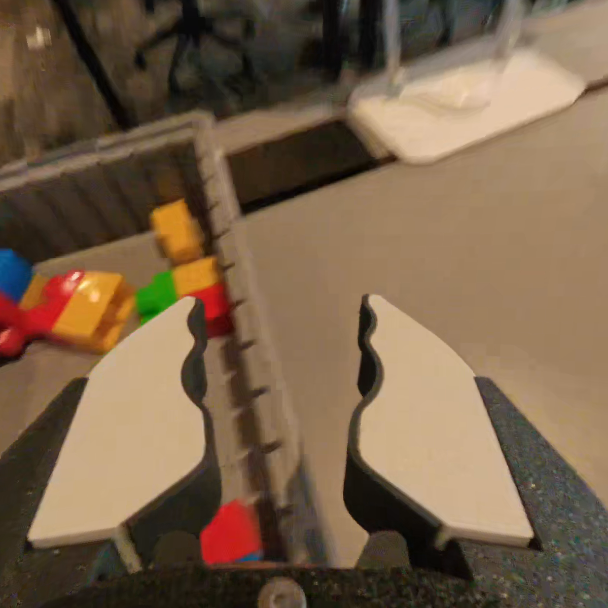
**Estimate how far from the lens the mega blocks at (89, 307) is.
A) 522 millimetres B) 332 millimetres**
B)

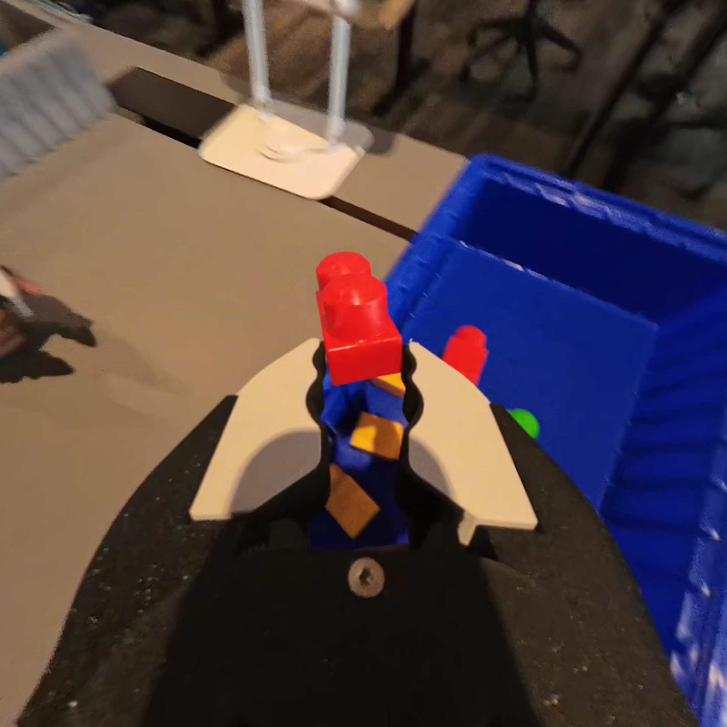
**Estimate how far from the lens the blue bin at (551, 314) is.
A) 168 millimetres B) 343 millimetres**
B)

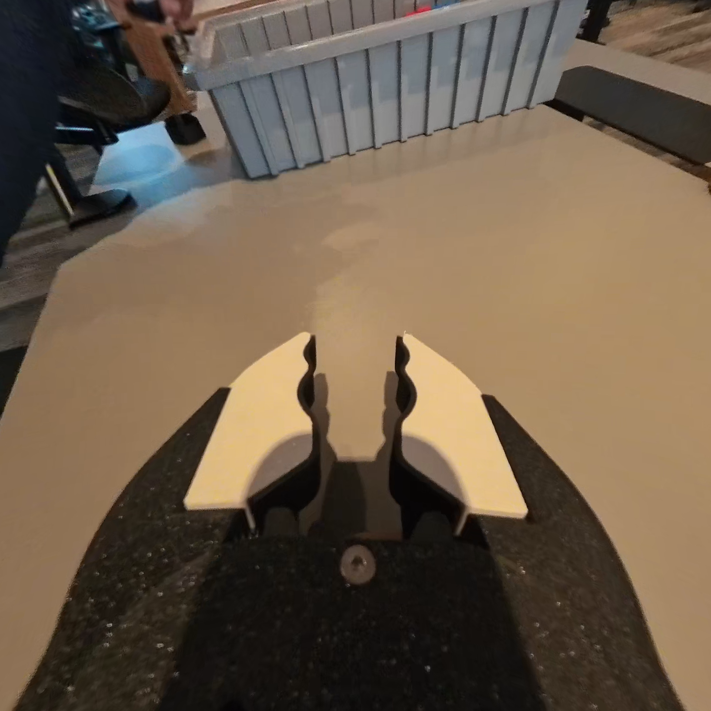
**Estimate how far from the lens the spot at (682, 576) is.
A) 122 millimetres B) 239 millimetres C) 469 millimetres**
A)

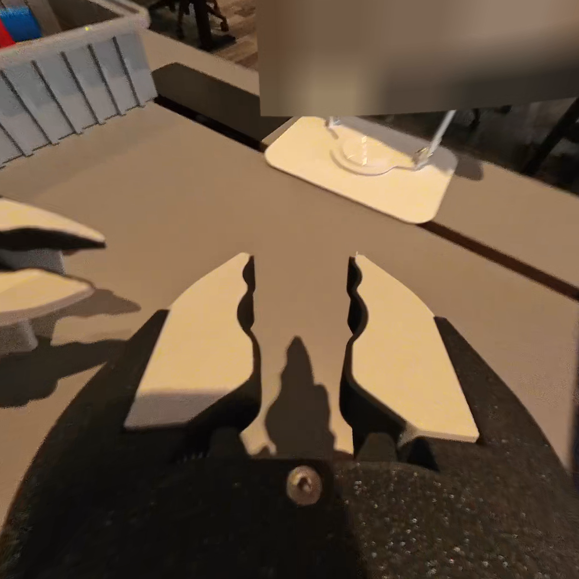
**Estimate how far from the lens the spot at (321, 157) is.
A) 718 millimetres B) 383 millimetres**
B)

